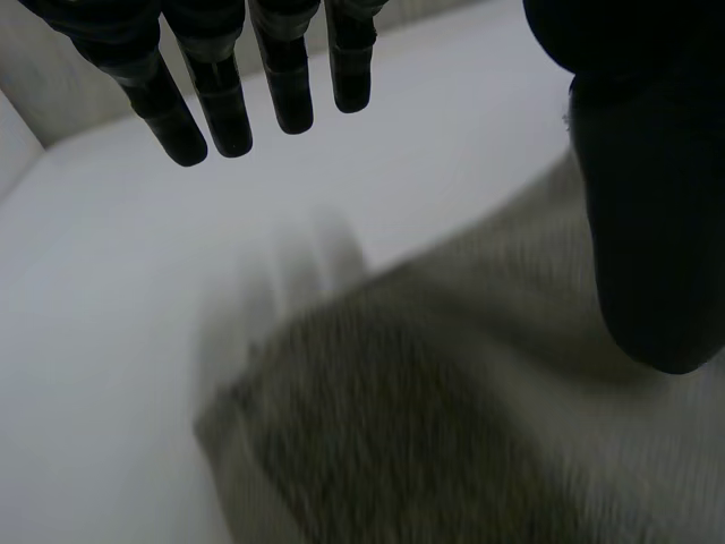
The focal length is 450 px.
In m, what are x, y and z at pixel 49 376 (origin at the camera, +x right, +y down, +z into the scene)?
(-0.177, 0.057, 0.249)

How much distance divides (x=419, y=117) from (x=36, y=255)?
0.355 meters

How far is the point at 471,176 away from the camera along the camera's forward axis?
296 mm

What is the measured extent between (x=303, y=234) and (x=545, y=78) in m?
0.262

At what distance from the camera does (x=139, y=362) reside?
0.780ft

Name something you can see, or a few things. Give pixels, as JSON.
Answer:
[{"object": "towel", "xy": [453, 408]}]

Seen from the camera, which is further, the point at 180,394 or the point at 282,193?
the point at 282,193

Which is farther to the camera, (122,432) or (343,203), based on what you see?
(343,203)

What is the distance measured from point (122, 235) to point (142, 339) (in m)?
0.158

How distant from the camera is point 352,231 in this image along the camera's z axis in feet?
0.924

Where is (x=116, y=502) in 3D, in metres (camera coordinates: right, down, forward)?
(-0.098, 0.090, 0.174)

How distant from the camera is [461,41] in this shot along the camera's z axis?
0.536 m

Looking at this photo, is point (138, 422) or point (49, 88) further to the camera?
point (49, 88)

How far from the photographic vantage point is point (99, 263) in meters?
0.347

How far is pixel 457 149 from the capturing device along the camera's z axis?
1.081 ft

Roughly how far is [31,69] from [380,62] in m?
0.457

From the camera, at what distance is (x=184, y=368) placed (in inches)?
8.81

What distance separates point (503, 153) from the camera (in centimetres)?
30.7
